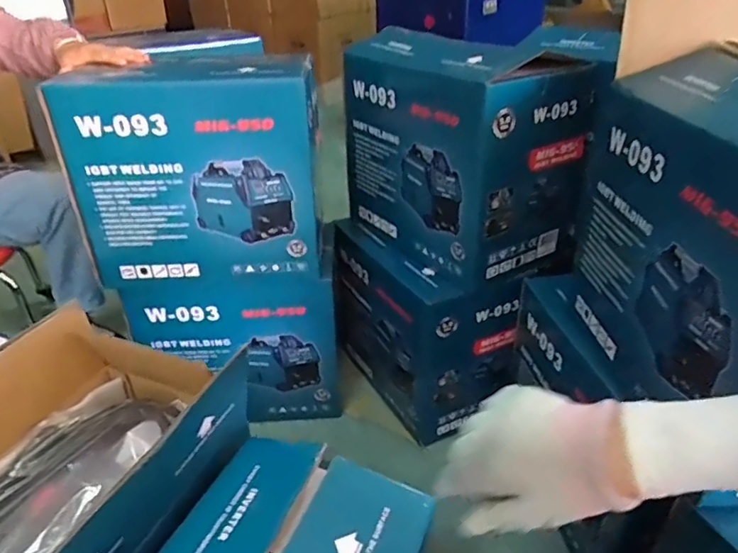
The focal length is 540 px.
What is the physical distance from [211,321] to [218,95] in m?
0.425

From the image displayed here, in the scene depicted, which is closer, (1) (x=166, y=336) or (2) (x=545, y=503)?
(2) (x=545, y=503)

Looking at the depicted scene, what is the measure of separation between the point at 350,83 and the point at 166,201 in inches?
16.99

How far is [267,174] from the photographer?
879 millimetres

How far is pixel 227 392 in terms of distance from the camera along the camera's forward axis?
63.9 centimetres

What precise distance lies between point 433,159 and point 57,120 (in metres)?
0.590

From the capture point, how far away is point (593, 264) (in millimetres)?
780

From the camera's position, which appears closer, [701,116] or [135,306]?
[701,116]

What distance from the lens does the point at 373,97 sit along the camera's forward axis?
100.1 cm

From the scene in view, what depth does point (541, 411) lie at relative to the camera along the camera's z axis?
37.6cm

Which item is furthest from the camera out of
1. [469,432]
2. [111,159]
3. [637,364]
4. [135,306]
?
[135,306]

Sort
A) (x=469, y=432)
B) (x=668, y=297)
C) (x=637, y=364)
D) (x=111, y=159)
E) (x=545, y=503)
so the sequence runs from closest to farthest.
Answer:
(x=545, y=503) → (x=469, y=432) → (x=668, y=297) → (x=637, y=364) → (x=111, y=159)

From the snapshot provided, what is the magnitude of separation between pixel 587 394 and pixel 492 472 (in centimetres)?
46.9

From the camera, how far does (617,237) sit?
70.1 centimetres

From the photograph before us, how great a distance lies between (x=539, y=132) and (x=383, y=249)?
15.28 inches

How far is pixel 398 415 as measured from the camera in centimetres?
113.0

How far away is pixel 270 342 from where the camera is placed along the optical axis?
105.1cm

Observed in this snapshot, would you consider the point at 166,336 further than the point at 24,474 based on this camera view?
Yes

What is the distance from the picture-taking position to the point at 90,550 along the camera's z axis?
18.65 inches

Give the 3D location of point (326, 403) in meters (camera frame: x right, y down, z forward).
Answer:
(-0.090, 0.269, 1.142)

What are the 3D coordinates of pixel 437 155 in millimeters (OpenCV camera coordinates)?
(114, -201, 894)

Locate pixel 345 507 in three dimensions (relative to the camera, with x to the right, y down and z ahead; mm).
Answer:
(-24, 242, 562)

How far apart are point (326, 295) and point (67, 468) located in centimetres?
50.2
